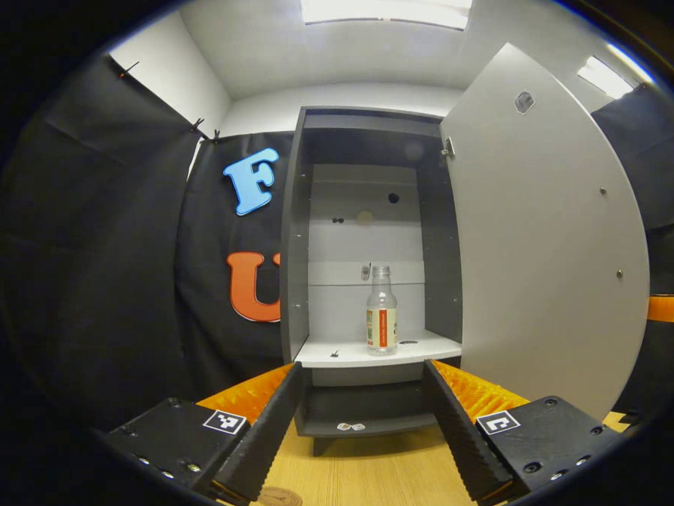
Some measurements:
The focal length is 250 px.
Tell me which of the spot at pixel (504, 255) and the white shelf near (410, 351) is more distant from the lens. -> white shelf near (410, 351)
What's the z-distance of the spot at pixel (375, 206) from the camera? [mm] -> 715
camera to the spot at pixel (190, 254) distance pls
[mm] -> 869
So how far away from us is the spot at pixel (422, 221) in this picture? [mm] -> 689
